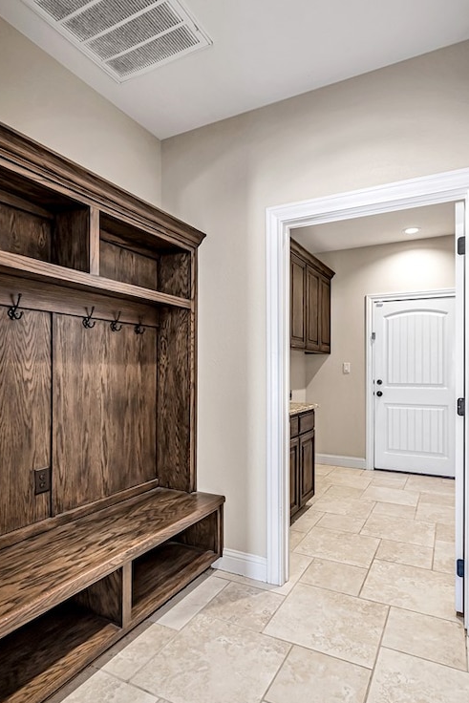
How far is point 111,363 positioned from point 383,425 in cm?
358

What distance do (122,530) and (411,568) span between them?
1.76 meters

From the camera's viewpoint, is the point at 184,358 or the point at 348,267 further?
the point at 348,267

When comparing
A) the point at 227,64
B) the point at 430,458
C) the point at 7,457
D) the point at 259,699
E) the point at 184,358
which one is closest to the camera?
the point at 259,699

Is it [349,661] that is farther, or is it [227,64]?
[227,64]

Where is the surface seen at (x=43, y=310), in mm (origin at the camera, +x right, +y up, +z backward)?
(-909, 191, -2062)

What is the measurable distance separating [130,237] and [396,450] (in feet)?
12.6

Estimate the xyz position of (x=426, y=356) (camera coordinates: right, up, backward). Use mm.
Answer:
(2162, -63, -4734)

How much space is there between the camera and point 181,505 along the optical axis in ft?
7.94

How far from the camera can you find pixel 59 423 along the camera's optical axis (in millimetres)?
2139

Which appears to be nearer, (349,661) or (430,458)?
(349,661)

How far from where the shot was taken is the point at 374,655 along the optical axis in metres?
1.78

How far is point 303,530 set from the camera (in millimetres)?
3140

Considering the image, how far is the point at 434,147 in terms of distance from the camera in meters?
2.08

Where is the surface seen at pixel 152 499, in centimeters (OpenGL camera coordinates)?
(-49, -89, -255)

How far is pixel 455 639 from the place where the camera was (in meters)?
1.89

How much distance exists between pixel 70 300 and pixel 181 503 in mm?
1283

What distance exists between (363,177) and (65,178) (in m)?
1.46

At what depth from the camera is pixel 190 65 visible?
2238mm

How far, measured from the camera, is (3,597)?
1.48 metres

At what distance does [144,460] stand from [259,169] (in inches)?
75.0

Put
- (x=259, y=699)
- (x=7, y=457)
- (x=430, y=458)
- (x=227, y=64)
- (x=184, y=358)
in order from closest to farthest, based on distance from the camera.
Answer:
(x=259, y=699) → (x=7, y=457) → (x=227, y=64) → (x=184, y=358) → (x=430, y=458)

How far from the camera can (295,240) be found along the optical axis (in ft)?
15.0
